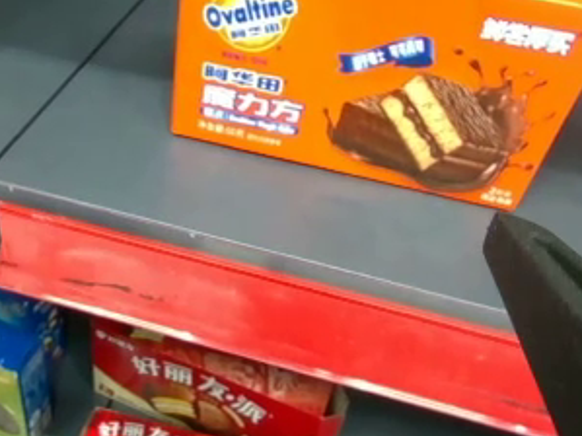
the spot at pixel (53, 34) further from lens than the orange box at (390, 55)
Write 1 for yes and 0 for no.
1

Compare the depth of the spot at pixel (561, 34) and the spot at pixel (28, 417). Which is farther?
The spot at pixel (28, 417)

Can you tell how far the spot at pixel (158, 246) is from the camera?
279 millimeters

Need depth of the spot at pixel (481, 314) from the camera.
289 millimeters

How far does the camera sit from the spot at pixel (368, 263)?
294 millimeters

Is the spot at pixel (255, 320) less than 500 millimeters from the camera? Write 1 for yes and 0 for no.
1

Measure the spot at pixel (53, 34) to the orange box at (390, 55), straight line.
227 millimeters

